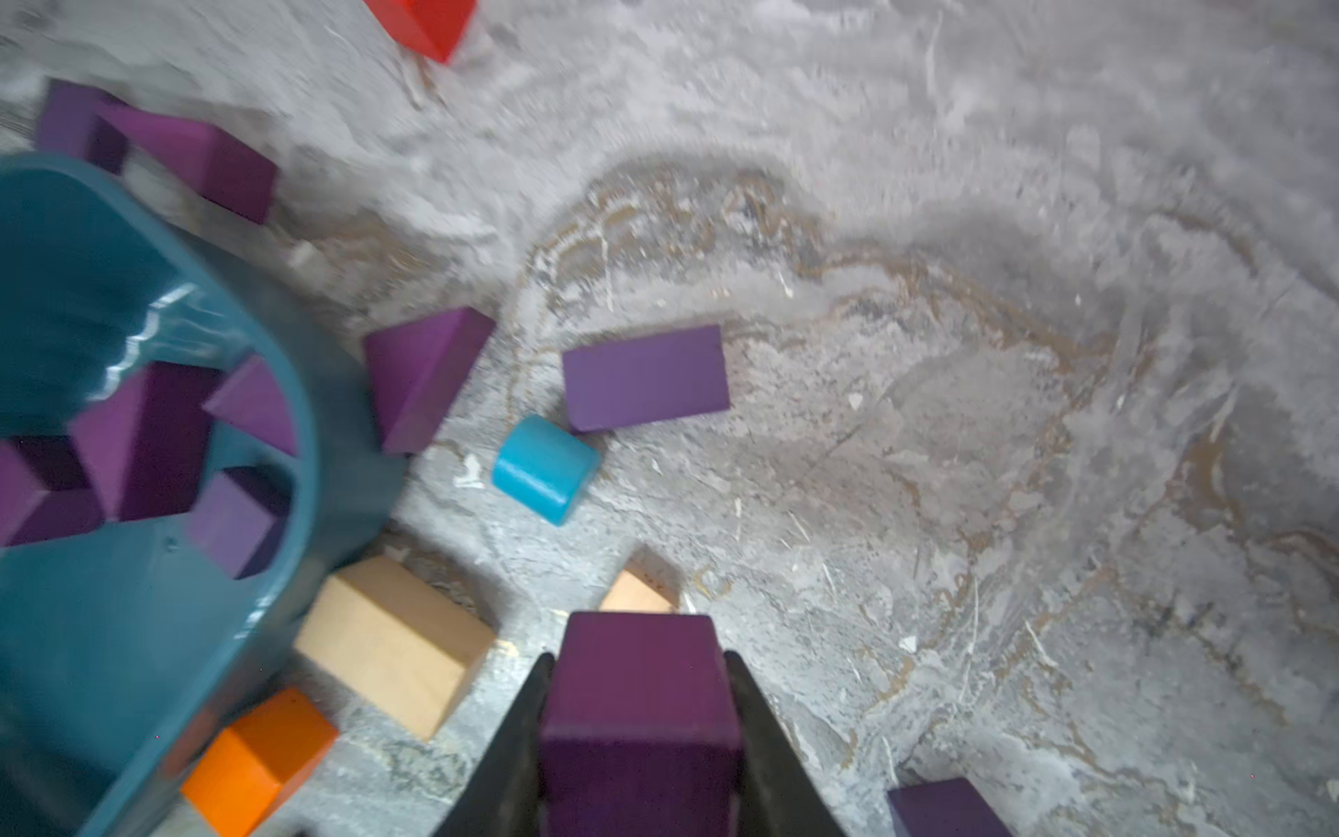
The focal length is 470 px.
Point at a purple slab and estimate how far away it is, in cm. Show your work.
Location: (653, 379)
Edges: (565, 393), (724, 366)
Apparent span = √((724 − 565)² + (393 − 366)²) = 161 px
Real span ≈ 5.9 cm
Depth = focal length × real span / apparent span = 470 × 5.9 / 161 = 17.2 cm
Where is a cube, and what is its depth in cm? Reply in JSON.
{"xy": [388, 635], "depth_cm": 16.5}
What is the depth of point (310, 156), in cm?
20.7
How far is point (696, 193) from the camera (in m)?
0.188
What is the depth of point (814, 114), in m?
0.184
